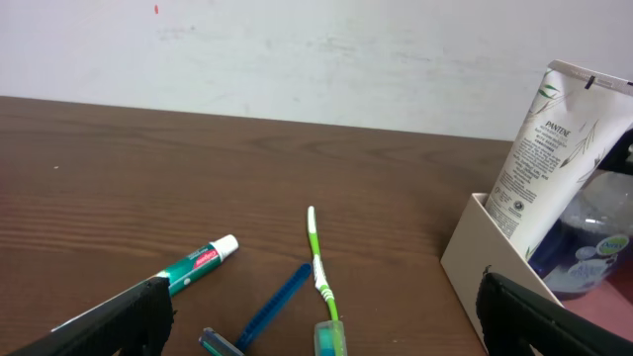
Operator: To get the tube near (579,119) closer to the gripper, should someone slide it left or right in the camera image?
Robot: Left.
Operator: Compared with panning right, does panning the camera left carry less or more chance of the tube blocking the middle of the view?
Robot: Less.
